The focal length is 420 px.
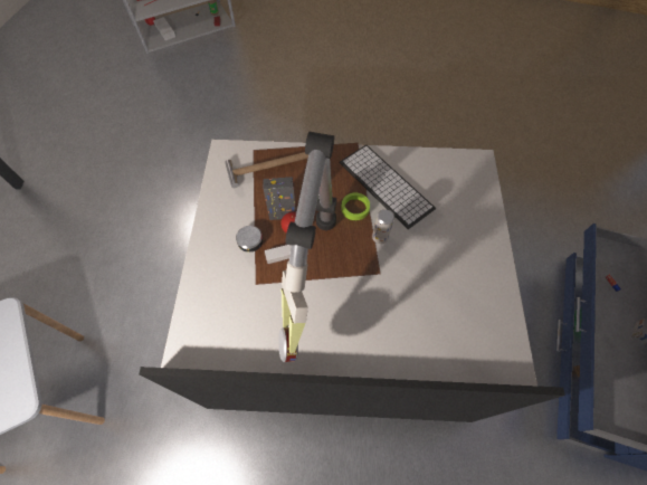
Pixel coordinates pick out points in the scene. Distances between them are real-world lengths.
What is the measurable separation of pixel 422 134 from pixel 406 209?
3.805ft

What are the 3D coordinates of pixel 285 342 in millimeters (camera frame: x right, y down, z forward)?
(-93, 245, 1015)

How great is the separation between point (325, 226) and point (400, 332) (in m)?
0.408

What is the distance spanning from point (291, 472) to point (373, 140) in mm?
1717

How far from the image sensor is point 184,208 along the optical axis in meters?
2.157

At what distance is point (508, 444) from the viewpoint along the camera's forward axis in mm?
1641

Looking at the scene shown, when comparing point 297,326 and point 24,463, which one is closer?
point 297,326

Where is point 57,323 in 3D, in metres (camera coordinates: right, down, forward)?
(-1.057, 0.322, 1.647)

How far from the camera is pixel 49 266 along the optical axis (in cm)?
199.6

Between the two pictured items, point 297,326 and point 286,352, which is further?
point 286,352

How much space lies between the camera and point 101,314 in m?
1.884

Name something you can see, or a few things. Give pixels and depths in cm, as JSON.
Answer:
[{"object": "hammer", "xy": [259, 167], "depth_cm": 148.1}, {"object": "box", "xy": [279, 197], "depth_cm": 129.1}, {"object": "can", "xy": [285, 346], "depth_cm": 101.3}]

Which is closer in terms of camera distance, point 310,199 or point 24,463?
point 310,199

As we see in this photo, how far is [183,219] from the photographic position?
212.5cm

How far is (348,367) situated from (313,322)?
0.164 meters

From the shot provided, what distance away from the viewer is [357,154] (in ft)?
4.975

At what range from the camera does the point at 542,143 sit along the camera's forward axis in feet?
7.798

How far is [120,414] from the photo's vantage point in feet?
5.527
